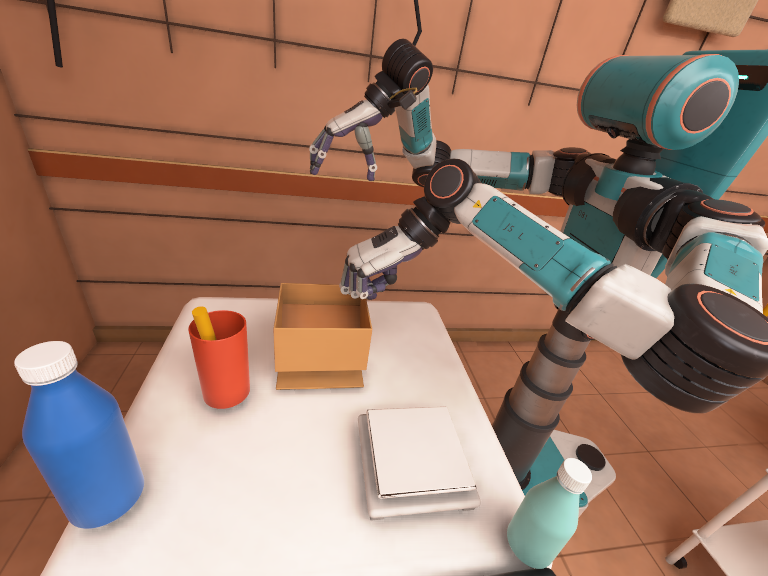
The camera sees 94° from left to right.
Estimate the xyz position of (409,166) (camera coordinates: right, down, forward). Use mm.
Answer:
(112, -534, 1565)

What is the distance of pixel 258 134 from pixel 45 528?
1.486m

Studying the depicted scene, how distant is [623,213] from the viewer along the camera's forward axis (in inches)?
26.20

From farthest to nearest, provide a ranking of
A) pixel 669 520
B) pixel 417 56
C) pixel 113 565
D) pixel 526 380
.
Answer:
pixel 669 520 → pixel 526 380 → pixel 417 56 → pixel 113 565

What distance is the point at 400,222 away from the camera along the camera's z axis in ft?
1.656

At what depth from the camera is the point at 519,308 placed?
212.1 cm

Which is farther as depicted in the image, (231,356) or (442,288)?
(442,288)

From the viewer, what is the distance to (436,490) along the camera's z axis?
446mm

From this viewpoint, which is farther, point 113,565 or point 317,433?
point 317,433

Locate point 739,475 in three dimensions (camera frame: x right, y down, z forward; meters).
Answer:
(1.601, 0.844, 1.604)

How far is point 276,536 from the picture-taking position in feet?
1.390

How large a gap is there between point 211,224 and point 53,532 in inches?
45.75

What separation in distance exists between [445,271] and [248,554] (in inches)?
63.54

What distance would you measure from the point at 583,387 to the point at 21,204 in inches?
103.65

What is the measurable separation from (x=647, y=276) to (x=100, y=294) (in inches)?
80.97

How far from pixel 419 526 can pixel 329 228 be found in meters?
1.375

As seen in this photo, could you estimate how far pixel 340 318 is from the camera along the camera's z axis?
670mm

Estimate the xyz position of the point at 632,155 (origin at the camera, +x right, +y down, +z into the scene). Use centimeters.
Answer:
(47.4, -25.3, 67.9)

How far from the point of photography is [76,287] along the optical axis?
1.597 m

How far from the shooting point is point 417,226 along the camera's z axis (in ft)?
1.596

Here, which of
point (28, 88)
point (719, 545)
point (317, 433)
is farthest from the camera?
point (28, 88)

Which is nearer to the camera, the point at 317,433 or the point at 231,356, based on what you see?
the point at 231,356

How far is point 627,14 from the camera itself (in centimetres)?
137.8
